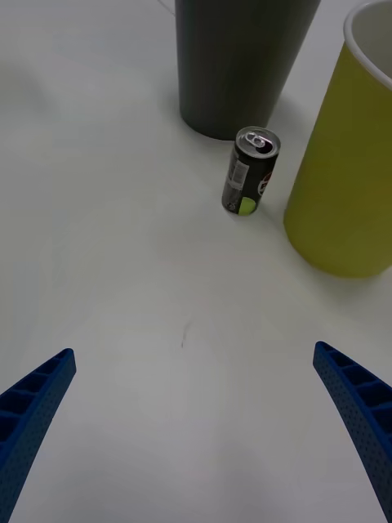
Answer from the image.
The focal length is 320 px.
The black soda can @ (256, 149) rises 10 centimeters from the table.
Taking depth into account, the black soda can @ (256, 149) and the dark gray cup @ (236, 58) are 14 centimeters apart.
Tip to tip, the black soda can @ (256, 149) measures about 11 centimeters.
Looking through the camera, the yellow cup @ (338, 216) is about 32 centimeters away.
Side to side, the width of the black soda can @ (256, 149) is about 5 centimeters.
